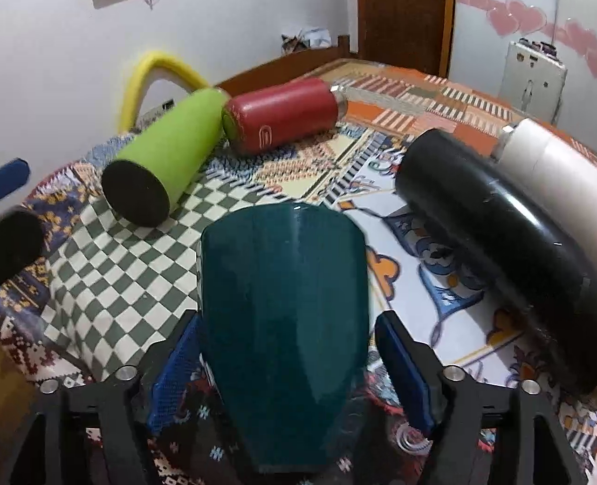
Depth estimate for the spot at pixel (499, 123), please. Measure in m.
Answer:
0.730 m.
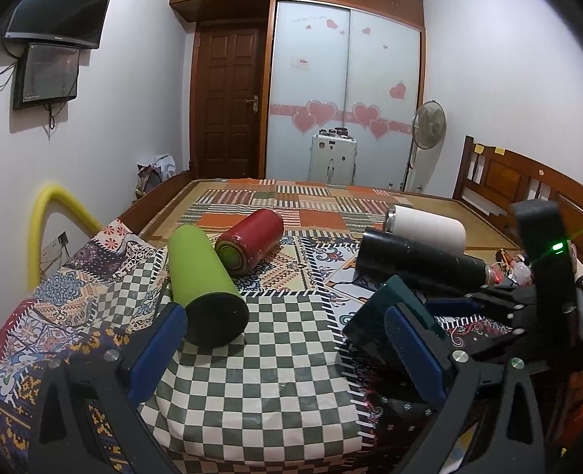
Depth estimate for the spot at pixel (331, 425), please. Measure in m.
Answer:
0.139 m.
